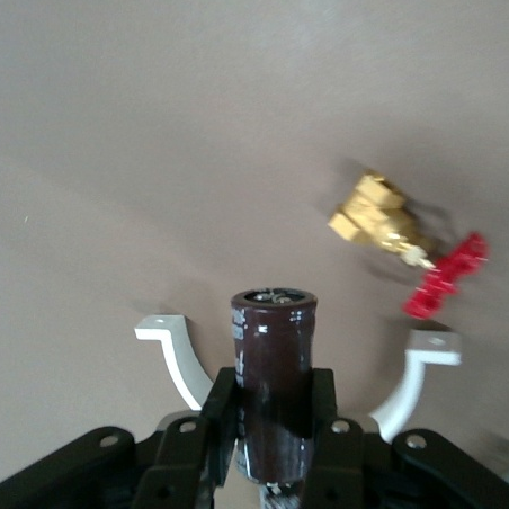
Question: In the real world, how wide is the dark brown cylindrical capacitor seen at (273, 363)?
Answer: ~2.4 centimetres.

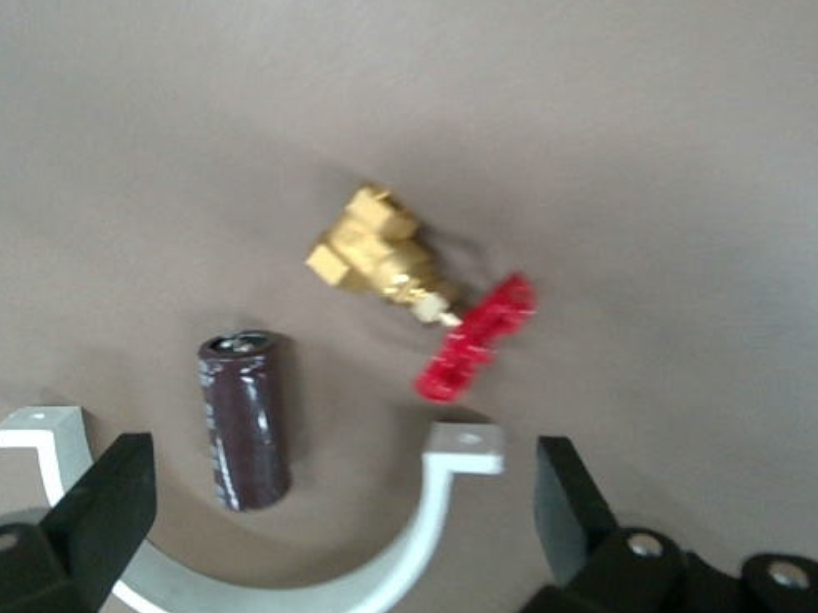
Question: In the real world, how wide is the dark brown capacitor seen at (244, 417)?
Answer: ~2.8 centimetres.

